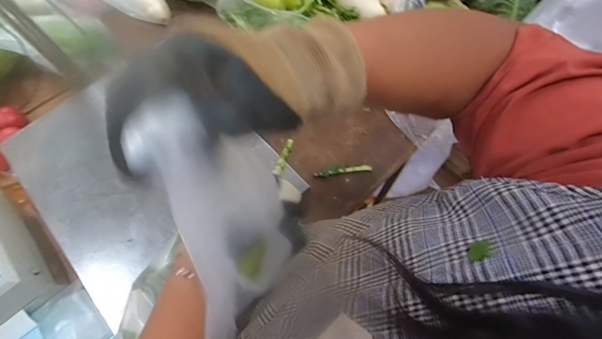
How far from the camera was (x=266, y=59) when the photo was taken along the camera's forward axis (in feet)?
0.598

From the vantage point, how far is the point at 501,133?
9.93 inches

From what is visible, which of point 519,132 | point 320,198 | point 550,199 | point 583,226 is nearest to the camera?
point 583,226

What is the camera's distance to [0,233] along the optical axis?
55.2 cm

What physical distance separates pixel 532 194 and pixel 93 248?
614 mm

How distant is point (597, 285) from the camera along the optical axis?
0.544ft

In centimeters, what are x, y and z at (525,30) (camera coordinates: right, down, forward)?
(19.6, -12.2, 28.8)

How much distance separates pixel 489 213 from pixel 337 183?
0.509m

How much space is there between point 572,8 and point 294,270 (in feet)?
2.536

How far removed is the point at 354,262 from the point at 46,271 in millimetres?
589

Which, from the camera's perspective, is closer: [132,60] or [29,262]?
[29,262]

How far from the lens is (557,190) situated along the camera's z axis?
0.672ft

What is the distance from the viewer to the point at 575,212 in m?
0.189

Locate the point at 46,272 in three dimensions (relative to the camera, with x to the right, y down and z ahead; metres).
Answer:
(-0.446, 0.180, 0.576)

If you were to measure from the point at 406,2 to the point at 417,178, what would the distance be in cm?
64.9

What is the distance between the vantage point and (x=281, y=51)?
0.620ft

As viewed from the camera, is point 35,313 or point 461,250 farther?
point 35,313

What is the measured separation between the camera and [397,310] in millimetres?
210

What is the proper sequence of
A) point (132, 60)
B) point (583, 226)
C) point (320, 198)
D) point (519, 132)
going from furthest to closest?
point (132, 60) > point (320, 198) > point (519, 132) > point (583, 226)

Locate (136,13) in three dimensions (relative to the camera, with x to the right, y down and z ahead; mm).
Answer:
(-448, -425, 894)

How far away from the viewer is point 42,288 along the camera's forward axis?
555mm

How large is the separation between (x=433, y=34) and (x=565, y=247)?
0.176m

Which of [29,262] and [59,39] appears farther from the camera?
[59,39]
